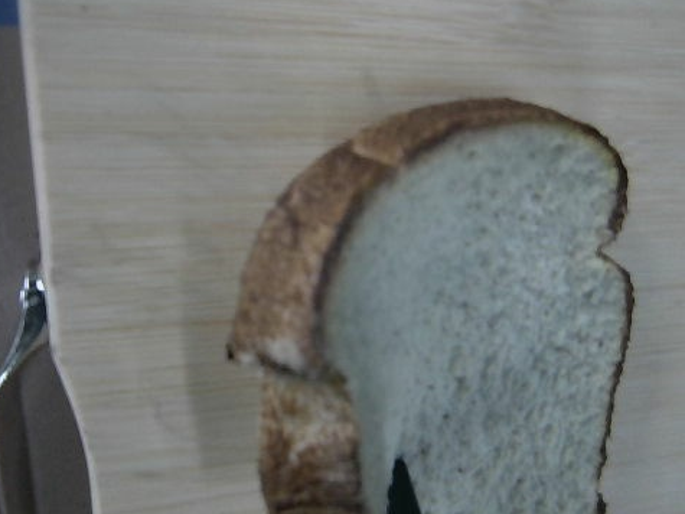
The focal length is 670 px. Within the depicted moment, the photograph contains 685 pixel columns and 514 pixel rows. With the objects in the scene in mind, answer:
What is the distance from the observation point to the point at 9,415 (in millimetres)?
149

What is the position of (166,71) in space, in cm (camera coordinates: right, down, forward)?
(-3.2, -3.4, 12.1)

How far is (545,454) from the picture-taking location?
16.4 centimetres

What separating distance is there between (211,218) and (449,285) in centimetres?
4.9

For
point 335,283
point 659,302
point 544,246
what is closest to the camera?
point 335,283

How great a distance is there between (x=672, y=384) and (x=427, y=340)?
0.308 ft

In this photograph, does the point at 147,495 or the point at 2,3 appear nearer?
the point at 2,3

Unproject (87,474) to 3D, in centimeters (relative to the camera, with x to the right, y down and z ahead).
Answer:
(-6.2, 5.3, 16.0)

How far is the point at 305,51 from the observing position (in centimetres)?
12.7

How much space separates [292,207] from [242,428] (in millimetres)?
59

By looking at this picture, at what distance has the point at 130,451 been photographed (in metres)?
0.146

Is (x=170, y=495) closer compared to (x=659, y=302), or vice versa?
(x=170, y=495)

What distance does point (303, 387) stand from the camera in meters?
0.118

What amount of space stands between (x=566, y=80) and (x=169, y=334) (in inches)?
3.95

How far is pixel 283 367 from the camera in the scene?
4.70 inches

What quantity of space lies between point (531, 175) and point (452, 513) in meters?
0.080

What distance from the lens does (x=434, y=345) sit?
13.8 centimetres

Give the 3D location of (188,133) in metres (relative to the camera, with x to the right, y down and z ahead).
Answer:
(-0.029, -0.023, 0.126)

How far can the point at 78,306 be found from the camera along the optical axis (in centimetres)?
13.1

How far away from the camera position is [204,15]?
0.119 metres

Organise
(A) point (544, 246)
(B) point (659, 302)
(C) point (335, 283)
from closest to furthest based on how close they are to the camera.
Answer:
(C) point (335, 283), (A) point (544, 246), (B) point (659, 302)

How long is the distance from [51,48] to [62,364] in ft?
0.204

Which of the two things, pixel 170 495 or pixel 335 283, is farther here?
pixel 170 495
